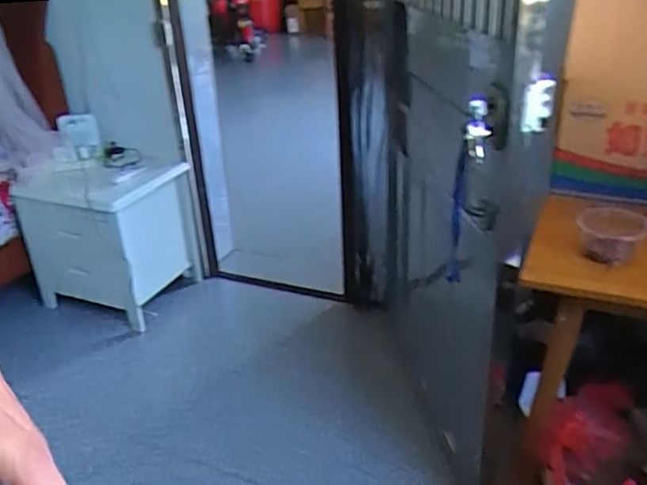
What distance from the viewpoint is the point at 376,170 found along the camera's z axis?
2.776 meters

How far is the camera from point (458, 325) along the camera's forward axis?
71.16 inches

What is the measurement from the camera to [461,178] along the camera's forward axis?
1141 millimetres

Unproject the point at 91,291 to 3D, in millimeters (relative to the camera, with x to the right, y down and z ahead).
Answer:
(-775, 165, 1998)

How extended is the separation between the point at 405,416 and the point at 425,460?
15.8 centimetres

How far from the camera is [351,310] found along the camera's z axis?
81.72 inches

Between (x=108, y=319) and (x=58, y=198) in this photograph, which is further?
(x=108, y=319)

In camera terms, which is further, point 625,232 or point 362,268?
point 362,268

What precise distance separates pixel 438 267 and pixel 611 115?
3.035 ft

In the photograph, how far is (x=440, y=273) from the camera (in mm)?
2156

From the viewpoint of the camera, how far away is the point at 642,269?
1.083m

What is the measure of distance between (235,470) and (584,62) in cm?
123.9

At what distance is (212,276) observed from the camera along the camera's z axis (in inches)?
86.76

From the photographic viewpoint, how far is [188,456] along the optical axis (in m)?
1.576

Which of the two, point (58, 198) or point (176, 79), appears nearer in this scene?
point (176, 79)

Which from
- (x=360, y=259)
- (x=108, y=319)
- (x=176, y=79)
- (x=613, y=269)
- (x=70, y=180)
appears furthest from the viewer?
(x=360, y=259)

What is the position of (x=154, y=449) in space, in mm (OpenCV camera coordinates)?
(-451, 551, 1605)

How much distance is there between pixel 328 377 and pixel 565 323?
0.847m

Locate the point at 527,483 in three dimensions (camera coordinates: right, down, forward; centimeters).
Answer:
(42.6, 50.4, 130.2)

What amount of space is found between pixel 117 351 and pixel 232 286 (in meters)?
0.449

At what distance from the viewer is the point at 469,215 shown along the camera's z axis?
1176mm

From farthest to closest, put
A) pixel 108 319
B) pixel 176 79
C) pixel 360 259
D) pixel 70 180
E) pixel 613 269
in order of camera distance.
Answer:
pixel 360 259 → pixel 108 319 → pixel 70 180 → pixel 176 79 → pixel 613 269

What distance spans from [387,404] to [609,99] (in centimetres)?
97.2
